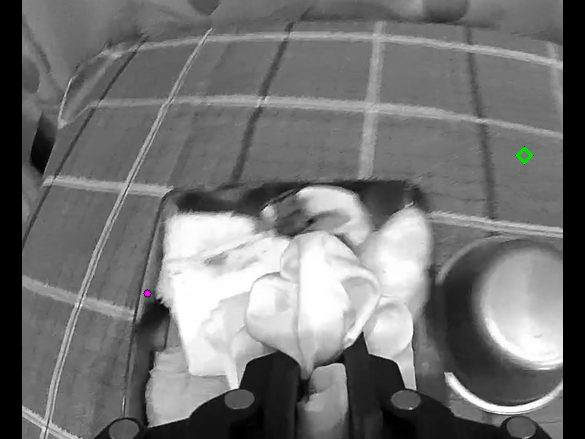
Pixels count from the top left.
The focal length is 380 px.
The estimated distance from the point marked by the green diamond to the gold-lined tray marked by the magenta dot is 31.5 cm.
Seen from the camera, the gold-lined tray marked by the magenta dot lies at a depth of 21.7 cm.
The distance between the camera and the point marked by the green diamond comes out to 28.1 cm.
